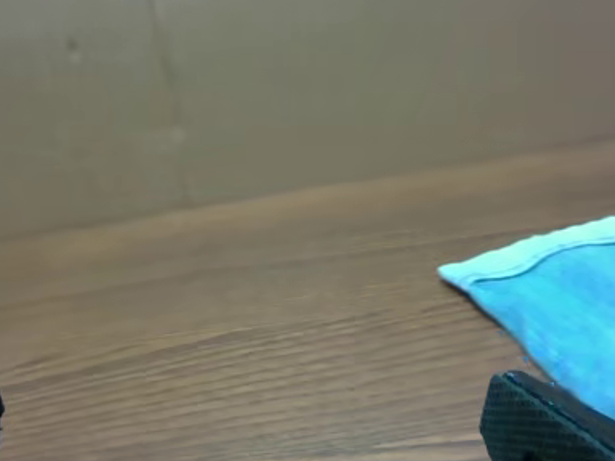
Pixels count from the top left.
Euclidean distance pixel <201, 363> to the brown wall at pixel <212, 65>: 13 in
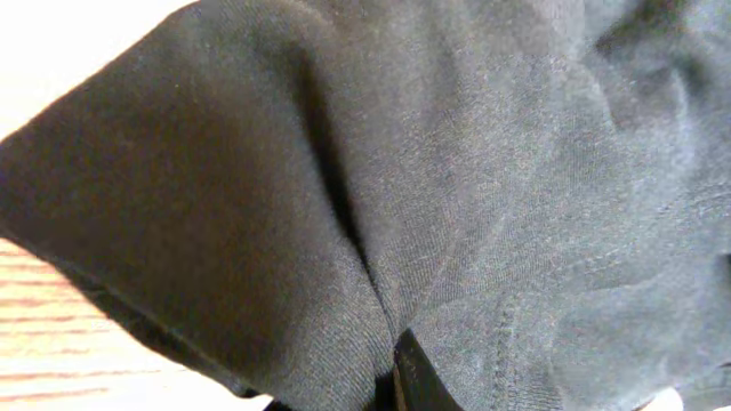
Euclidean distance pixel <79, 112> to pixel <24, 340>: 3 in
